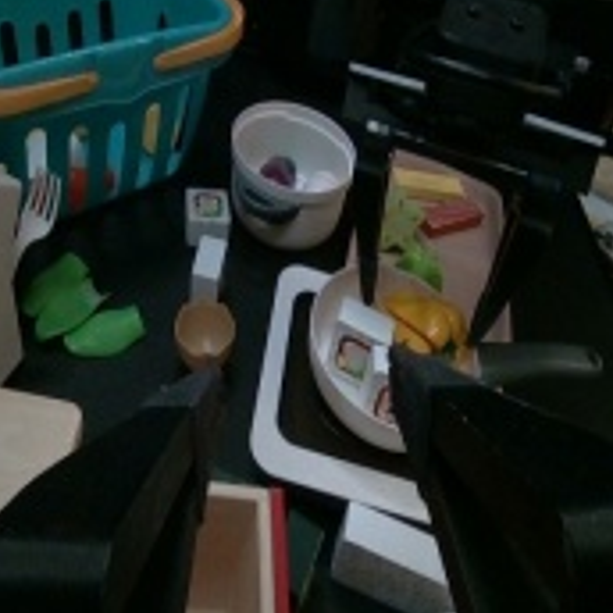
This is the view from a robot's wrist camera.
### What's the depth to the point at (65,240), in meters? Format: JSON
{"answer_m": 0.418}

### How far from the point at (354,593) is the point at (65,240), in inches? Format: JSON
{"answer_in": 11.1}

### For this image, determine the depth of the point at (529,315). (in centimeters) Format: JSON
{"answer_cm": 48.4}

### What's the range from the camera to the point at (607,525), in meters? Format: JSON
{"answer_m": 0.074}

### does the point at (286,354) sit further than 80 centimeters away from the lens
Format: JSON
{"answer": false}

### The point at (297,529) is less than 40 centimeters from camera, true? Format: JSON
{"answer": true}

